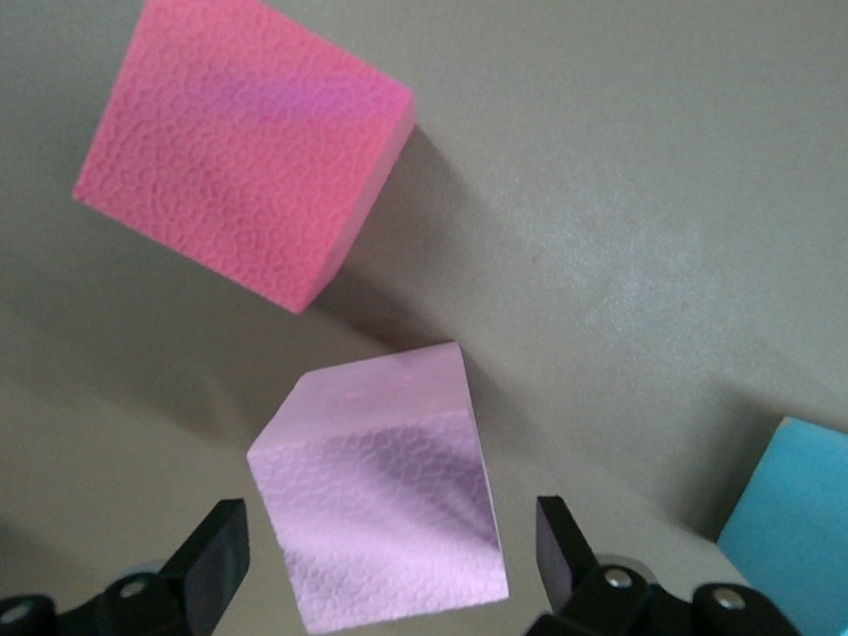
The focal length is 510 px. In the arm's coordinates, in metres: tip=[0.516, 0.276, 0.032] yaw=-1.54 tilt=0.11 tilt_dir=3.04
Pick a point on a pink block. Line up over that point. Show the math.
Pink block: at (384, 512)
Where the gripper would land: (393, 506)
Offset right in the image ≈ 0.000 m
Offset up in the image ≈ 0.017 m
Image right, in the arm's axes = (cos(yaw), sin(yaw)) = (cos(-1.54), sin(-1.54)) = (0.031, -1.000)
Image up, in the arm's axes = (-sin(yaw), cos(yaw)) = (1.000, 0.031)
Move = offset right * image right + offset up * image up = 0.000 * (0.031, -1.000) + 0.017 * (1.000, 0.031) = (0.017, 0.001) m
Goal = tip + move = (0.516, 0.276) + (0.017, 0.001) = (0.533, 0.277) m
Length of the move = sqrt(0.017^2 + 0.001^2) = 0.017 m
Already lined up (within 0.02 m)? 0.017 < 0.02, so yes
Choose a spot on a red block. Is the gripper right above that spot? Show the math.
Red block: at (245, 139)
Where the gripper would land: (393, 506)
Offset right in the image ≈ -0.029 m
Offset up in the image ≈ 0.109 m
Image right, in the arm's axes = (cos(yaw), sin(yaw)) = (cos(-1.54), sin(-1.54)) = (0.031, -1.000)
Image up, in the arm's axes = (-sin(yaw), cos(yaw)) = (1.000, 0.031)
Move = offset right * image right + offset up * image up = -0.029 * (0.031, -1.000) + 0.109 * (1.000, 0.031) = (0.108, 0.032) m
Goal = tip + move = (0.516, 0.276) + (0.108, 0.032) = (0.624, 0.308) m
Length of the move = sqrt(0.108^2 + 0.032^2) = 0.113 m
Lined up (within 0.02 m)? 0.113 >= 0.02, so no
